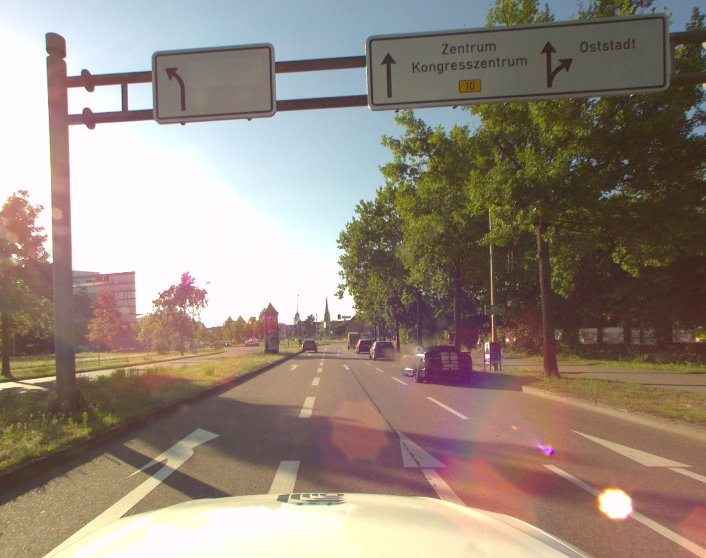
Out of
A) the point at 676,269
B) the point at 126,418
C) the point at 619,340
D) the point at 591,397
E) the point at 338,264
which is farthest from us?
the point at 338,264

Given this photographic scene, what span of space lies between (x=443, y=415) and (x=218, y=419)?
4487mm

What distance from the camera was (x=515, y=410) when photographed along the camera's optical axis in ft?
28.9

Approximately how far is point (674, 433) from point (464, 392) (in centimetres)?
536

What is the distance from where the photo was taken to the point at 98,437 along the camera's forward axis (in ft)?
18.0

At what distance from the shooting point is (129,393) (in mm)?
9881

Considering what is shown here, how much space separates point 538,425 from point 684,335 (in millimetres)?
15815

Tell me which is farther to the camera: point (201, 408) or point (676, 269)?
point (676, 269)

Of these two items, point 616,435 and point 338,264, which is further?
point 338,264

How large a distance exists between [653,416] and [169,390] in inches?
415

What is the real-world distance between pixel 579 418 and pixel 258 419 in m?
6.09

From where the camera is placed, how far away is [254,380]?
15190 millimetres

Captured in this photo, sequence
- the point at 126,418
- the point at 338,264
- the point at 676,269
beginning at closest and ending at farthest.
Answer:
the point at 126,418 < the point at 676,269 < the point at 338,264

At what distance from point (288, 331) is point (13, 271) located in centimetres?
5434

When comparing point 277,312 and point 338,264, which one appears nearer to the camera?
point 338,264

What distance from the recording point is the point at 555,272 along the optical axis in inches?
630

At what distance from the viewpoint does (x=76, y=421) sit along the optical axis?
604 centimetres

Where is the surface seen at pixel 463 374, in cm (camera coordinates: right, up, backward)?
(344, -307, -1336)

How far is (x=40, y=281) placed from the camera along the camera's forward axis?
71.3ft

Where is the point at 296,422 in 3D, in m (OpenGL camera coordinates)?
(-1.08, -2.65, -7.35)

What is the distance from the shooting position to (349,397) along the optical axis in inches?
428

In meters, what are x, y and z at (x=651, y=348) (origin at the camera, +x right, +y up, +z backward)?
(13.43, -3.29, -20.32)

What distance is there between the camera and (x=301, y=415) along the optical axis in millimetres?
8010
